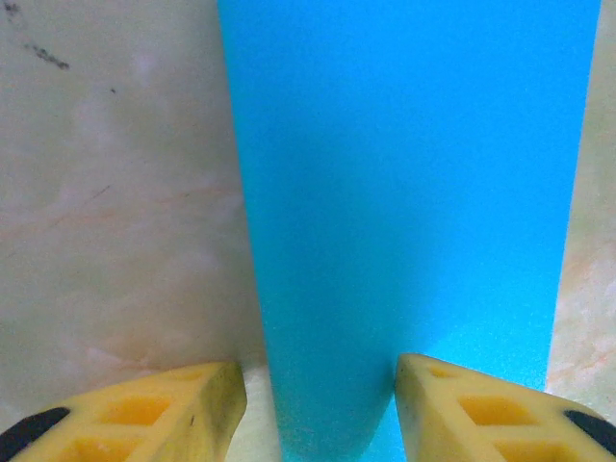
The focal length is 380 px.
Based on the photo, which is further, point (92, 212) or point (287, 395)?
point (287, 395)

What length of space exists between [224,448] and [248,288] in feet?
0.14

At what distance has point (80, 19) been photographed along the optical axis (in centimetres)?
6.3

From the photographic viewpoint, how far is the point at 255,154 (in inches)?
2.96

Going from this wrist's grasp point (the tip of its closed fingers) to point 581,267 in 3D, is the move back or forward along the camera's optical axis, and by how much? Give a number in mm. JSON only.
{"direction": "forward", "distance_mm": 20}

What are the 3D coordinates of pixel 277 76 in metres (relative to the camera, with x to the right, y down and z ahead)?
(-0.006, -0.029, 0.072)

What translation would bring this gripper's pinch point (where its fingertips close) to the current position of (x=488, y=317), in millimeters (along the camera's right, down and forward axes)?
(50, -5, 11)

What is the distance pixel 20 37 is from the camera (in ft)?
0.20

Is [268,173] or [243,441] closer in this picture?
[268,173]

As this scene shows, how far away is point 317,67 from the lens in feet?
0.24

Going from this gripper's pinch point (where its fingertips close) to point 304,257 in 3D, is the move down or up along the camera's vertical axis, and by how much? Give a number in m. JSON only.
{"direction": "up", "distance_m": 0.024}

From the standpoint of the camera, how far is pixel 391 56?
0.08 m

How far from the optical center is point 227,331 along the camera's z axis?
87 millimetres

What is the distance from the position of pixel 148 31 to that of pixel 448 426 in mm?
85

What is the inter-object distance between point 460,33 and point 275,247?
6.1 cm

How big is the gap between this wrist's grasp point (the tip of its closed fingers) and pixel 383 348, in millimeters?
18

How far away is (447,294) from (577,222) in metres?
0.05

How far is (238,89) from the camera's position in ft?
0.23

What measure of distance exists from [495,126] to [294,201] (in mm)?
52

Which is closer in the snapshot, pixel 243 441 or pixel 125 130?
pixel 125 130

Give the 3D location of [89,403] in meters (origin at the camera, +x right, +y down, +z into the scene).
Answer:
(-0.039, 0.031, 0.067)

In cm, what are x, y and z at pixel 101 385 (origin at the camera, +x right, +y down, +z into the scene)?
(-4.5, 3.4, 8.2)

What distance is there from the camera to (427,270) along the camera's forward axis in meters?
0.10

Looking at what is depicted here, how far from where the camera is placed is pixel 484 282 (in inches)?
4.03

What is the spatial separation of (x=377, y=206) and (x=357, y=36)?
3.5 centimetres
